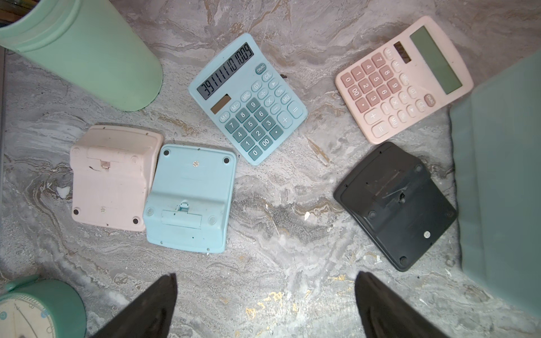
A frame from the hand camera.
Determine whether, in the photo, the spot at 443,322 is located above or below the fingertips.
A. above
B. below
B
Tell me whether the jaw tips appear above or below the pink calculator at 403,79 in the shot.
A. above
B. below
B
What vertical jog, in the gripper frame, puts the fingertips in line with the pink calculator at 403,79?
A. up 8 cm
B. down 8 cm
A
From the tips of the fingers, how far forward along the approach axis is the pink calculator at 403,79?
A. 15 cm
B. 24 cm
B
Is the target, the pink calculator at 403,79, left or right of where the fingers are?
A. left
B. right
B
